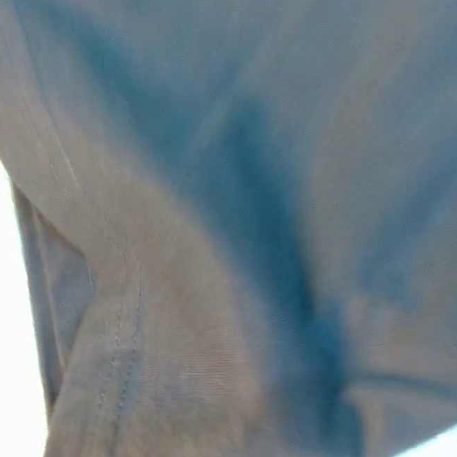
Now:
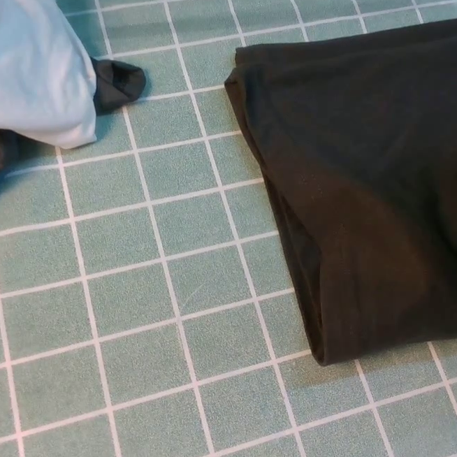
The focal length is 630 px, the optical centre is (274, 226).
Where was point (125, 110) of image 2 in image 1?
out of view
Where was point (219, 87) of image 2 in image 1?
out of view
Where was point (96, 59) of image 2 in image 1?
out of view
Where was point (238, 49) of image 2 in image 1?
out of view
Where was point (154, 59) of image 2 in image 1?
out of view
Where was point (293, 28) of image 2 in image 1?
out of view
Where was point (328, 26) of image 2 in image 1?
out of view
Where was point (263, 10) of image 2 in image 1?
out of view
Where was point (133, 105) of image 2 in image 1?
out of view
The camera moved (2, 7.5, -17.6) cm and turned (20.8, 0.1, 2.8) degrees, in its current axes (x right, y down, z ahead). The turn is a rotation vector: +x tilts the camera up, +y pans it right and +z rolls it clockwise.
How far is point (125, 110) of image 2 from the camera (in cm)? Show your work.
In image 1: out of view, so can't triangulate
Depth by eye ≈ 42.9 cm
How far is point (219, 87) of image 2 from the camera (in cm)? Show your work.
In image 1: out of view, so can't triangulate
Depth by eye ≈ 44.5 cm
